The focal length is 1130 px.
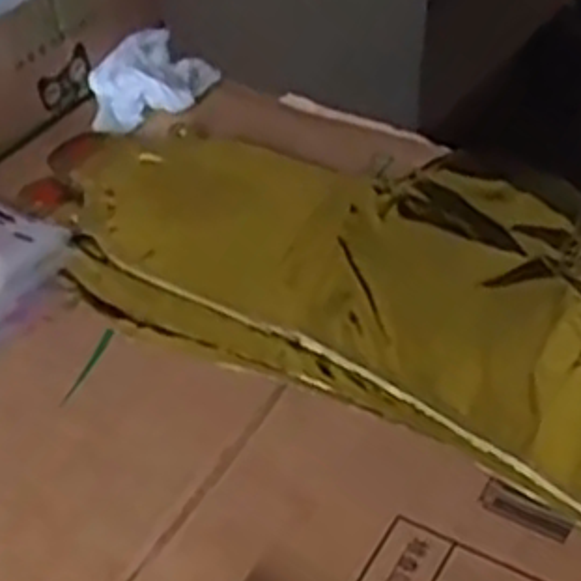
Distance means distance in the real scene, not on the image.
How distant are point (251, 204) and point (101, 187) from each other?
77 millimetres

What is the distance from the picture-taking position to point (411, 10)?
1.537 meters

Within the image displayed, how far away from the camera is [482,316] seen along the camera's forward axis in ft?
1.737

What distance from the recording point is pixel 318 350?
51.7cm

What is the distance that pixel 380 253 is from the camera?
0.553 metres

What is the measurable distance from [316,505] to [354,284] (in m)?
0.123

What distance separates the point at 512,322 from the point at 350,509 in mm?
132

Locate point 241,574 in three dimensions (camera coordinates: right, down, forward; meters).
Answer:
(-0.019, 0.109, 0.427)

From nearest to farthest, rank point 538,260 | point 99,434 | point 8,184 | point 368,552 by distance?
point 368,552
point 99,434
point 538,260
point 8,184

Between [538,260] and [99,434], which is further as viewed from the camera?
[538,260]

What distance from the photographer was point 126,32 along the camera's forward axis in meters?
0.697

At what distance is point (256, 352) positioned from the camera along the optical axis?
52.2cm

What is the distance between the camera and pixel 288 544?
44.1cm

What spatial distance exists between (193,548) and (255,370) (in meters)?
0.101

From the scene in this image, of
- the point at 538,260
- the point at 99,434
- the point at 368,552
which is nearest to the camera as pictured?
the point at 368,552

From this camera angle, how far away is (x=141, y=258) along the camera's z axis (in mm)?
577

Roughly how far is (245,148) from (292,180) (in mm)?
48

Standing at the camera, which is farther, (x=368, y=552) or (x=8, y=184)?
(x=8, y=184)

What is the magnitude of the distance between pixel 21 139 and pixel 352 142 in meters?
0.181

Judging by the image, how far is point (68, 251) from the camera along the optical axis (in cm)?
57.1

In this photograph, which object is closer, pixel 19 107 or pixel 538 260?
pixel 538 260

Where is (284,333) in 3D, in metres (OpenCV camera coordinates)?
(-0.002, 0.020, 0.526)

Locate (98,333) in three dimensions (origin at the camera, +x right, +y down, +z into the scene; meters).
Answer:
(-0.089, 0.021, 0.533)
